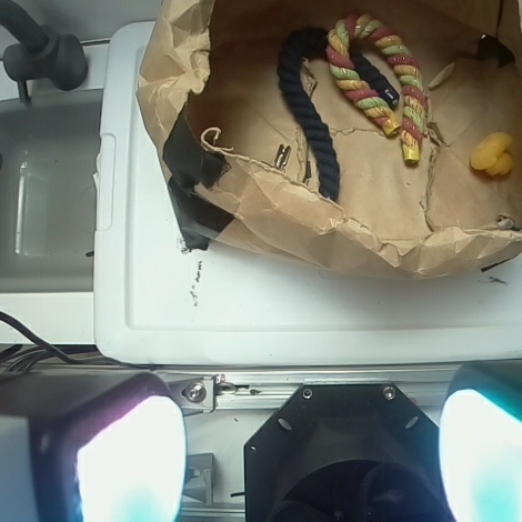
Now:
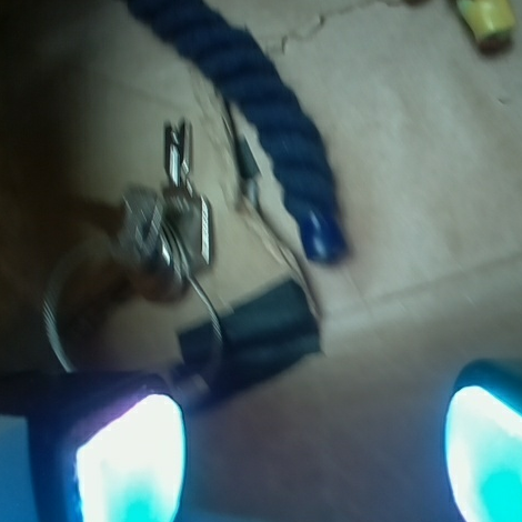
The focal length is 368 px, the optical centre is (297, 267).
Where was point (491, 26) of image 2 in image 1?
[410, 157]
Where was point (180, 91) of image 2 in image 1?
[290, 134]
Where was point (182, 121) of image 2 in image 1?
[288, 146]
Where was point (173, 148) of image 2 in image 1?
[281, 154]
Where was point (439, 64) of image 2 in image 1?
[389, 163]
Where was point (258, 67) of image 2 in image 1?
[327, 139]
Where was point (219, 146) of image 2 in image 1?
[301, 161]
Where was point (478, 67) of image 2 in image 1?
[402, 169]
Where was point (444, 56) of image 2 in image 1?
[392, 160]
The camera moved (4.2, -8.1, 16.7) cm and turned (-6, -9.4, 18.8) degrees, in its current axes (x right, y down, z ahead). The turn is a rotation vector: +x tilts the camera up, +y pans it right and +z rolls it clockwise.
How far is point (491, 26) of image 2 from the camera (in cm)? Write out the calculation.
Same point in image 1: (410, 157)
Lens distortion: too large to triangulate
Estimated depth: about 9.9 cm
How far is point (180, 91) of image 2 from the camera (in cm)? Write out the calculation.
Same point in image 1: (290, 134)
Lens distortion: small
With the camera's turn undone = (290, 134) rotated by (6, 9.4, -18.8) degrees = (300, 89)
Disparity in x = 300 - 180 = 120 px
Pixels from centre = 300 - 297 = 3 px
Depth = (focal length * move right - pixels from centre * move ahead) / disparity = (368 * 4.2 - 3 * 16.7) / 120 = (1545.6 - 50.1) / 120 = 1495.5 / 120 = 12.5 cm
